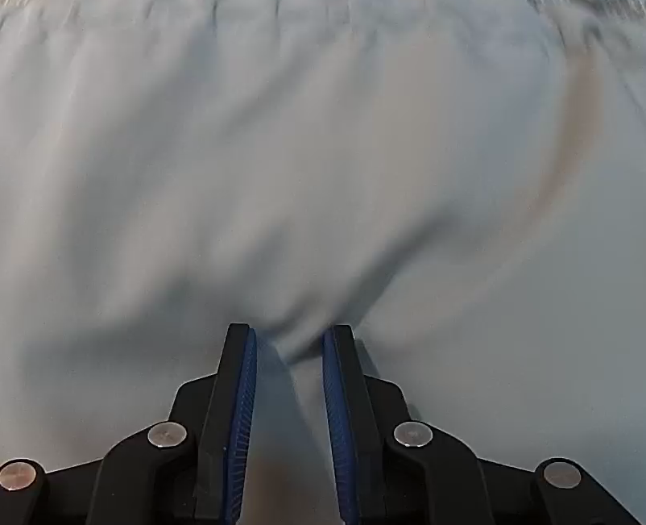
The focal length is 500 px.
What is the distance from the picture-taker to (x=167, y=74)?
0.491 feet

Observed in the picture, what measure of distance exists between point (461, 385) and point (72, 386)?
0.335ft

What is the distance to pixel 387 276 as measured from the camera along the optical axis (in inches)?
5.18

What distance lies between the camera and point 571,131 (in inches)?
5.61

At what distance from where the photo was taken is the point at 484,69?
14.9 centimetres

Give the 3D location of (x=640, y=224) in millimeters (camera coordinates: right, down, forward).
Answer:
(97, -9, 131)

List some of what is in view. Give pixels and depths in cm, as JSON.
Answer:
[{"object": "garment", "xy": [295, 171], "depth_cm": 13.9}]

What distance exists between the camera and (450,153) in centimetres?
13.8

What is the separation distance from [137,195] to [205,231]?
0.025 meters

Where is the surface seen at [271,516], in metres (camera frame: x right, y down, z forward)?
(-0.011, 0.061, 0.109)

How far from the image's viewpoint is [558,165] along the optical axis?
0.139 m

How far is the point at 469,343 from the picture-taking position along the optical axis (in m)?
0.126

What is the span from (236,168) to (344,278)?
0.146 ft

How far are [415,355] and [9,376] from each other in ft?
0.369

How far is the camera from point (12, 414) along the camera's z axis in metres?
0.119
